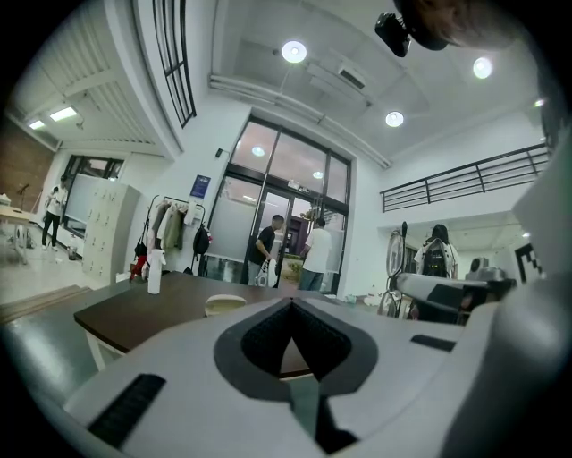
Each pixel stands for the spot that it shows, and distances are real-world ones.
- What's the distance between the spot at pixel x=357, y=268 and the spot at pixel x=207, y=261? Round it.
- 3.7m.
- Could you estimate how far the spot at pixel x=335, y=170 is from the camera? Round it.
- 3.8m.
- Compute the norm of the vector from the spot at pixel x=358, y=174 to the spot at pixel x=366, y=160. Round it.
- 0.9m.
- The spot at pixel x=207, y=261 is it farther from camera than the spot at pixel x=357, y=268? Write 1 for yes and 0 for no.
- 0
- Say the depth of the spot at pixel x=366, y=160. Round it.
- 4.0m.
- For this image, determine the depth of the spot at pixel x=333, y=136. Round it.
- 3.5m.
- At what distance from the camera does the spot at pixel x=211, y=163 appear? Round it.
- 2.3m.
- Depth of the spot at pixel x=358, y=174 from the viewer? Round it.
- 3.8m.
